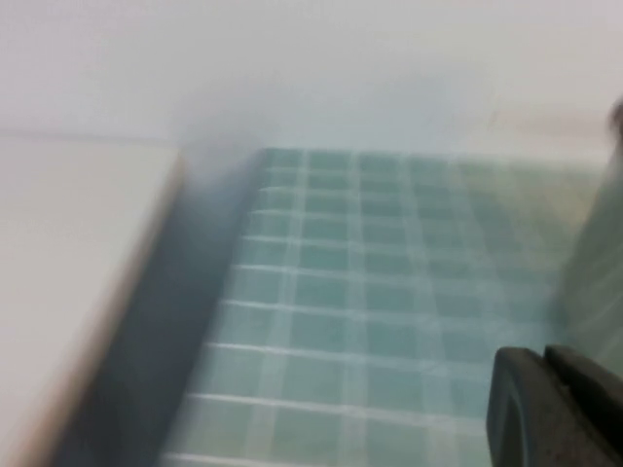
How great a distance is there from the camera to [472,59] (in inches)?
23.66

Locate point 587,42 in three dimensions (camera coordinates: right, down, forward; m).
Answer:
(0.277, -0.198, 0.590)

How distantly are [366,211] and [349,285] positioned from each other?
0.387ft

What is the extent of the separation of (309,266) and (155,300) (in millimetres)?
366

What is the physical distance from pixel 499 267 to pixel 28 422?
14.06 inches

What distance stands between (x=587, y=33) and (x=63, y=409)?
0.570m

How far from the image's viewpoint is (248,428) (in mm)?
328

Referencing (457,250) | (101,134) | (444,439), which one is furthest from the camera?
(101,134)

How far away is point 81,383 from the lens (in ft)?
1.287

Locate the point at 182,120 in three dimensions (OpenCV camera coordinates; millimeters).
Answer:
(-136, -131, 635)

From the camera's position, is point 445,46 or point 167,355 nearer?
point 445,46

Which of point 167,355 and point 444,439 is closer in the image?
point 444,439

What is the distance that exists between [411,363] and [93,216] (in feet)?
1.028

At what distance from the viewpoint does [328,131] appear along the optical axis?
64.4cm

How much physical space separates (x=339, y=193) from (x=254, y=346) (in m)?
0.233

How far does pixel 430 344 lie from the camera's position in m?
0.398

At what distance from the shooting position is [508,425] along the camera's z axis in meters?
0.100

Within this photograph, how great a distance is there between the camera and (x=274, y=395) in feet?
1.146

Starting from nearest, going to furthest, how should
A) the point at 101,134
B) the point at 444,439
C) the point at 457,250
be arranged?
the point at 444,439 → the point at 457,250 → the point at 101,134

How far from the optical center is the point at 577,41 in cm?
58.9

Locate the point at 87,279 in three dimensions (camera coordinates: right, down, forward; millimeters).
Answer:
(-168, 29, 448)

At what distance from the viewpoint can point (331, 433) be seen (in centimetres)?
33.0

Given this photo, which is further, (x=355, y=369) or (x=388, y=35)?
(x=388, y=35)
